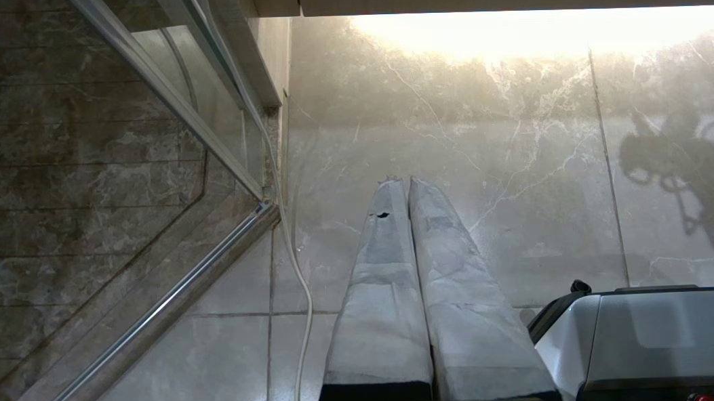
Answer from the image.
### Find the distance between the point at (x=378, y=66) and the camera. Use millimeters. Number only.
853

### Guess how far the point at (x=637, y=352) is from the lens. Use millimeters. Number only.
463

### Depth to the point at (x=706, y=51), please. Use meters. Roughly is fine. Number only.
0.84

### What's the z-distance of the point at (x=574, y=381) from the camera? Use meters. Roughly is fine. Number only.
0.46

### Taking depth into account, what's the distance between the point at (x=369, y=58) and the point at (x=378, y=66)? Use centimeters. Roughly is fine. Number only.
2

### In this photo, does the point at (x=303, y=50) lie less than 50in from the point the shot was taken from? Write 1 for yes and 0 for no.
1

